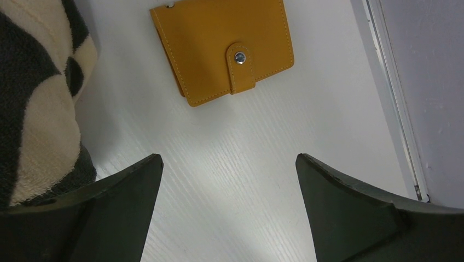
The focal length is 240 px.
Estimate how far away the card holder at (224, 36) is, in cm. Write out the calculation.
Real size ≈ 10.5 cm
Opposite edges: (168, 59), (287, 21)
Size in the image = √((287 - 168)² + (59 - 21)²) = 125 px
Depth = focal length · real size / size in the image = 240 · 10.5 / 125 = 20.2 cm
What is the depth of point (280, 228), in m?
0.269
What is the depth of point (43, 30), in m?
0.123
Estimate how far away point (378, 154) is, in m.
0.294
